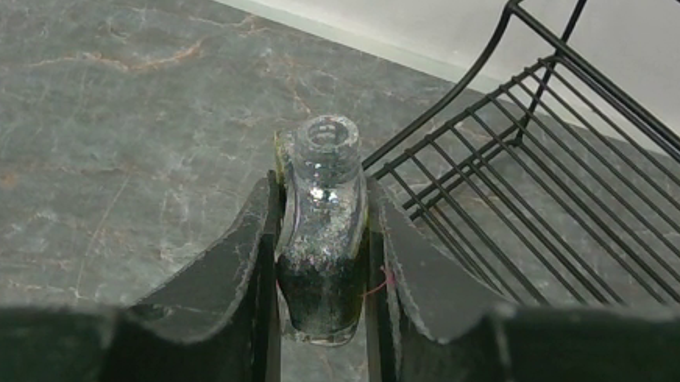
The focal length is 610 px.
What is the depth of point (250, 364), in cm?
8.1
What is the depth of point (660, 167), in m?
0.54
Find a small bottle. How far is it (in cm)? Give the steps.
Location: (318, 250)
Edge pixels: (322, 117), (322, 343)
Size in the image = 343 - 117 = 226 px
Real size ≈ 4.6 cm
Distance = focal length × real size / size in the image = 610 × 4.6 / 226 = 12.4 cm
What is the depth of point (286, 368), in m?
0.46
